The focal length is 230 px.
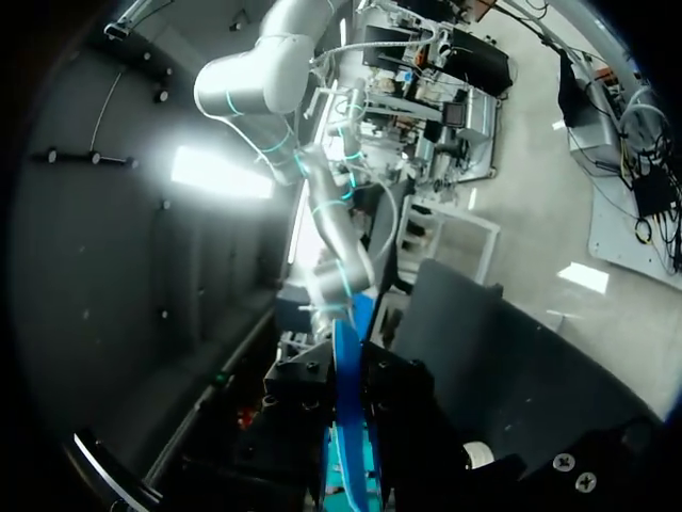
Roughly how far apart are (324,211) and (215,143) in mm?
3168

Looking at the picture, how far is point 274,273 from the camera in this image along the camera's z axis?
6.414 m

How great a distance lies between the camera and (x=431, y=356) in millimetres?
472

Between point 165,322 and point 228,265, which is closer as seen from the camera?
point 165,322

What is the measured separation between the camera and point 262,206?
5389mm

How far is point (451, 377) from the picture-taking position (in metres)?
0.361

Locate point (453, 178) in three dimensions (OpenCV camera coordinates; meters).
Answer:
(1.110, -0.882, 2.074)

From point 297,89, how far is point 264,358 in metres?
5.645

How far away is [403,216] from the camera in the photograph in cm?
125.5

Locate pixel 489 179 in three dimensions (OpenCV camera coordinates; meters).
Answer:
(1.152, -0.673, 1.482)

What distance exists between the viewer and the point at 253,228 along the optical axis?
16.858ft

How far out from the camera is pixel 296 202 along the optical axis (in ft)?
19.496

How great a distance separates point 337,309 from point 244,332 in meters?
4.770

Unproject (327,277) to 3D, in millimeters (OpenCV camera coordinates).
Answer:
(-48, 36, 534)

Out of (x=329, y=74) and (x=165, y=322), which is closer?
(x=165, y=322)

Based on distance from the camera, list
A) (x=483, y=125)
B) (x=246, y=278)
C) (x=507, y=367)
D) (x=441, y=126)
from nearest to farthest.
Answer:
(x=507, y=367), (x=483, y=125), (x=441, y=126), (x=246, y=278)

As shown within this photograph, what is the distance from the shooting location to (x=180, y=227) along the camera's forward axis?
2.432 meters

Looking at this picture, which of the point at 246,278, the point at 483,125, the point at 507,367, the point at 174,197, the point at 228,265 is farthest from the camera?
the point at 246,278

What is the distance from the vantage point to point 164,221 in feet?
6.946

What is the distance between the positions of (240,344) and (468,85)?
5584mm

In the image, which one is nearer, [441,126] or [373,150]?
[441,126]

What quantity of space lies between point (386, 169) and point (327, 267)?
444.1 centimetres

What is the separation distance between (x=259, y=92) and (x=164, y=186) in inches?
109.17
